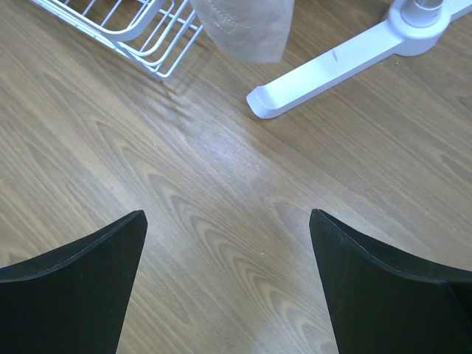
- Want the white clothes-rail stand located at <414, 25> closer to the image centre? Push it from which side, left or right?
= right
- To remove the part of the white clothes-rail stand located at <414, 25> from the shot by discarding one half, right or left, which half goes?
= right
